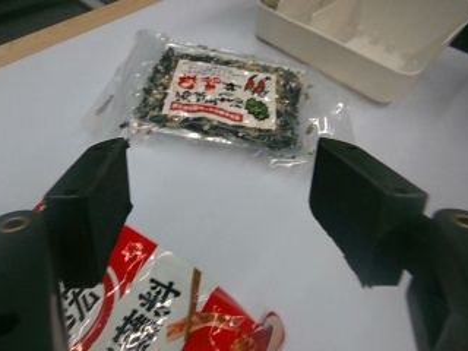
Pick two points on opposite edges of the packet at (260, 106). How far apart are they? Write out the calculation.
Actual size ~ 27.2 cm
Endpoints: (113, 80), (349, 123)
Size in pixels = sqrt((349 - 113)**2 + (123 - 80)**2) = 240 px
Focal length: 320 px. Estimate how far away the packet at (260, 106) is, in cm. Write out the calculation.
Distance from the camera = focal length * actual size / size in pixels = 320 * 27.2 / 240 = 36.3 cm
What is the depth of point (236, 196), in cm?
29.5
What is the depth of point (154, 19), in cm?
46.6
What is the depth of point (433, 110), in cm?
39.7
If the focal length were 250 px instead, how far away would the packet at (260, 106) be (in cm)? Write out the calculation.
Distance from the camera = focal length * actual size / size in pixels = 250 * 27.2 / 240 = 28.3 cm
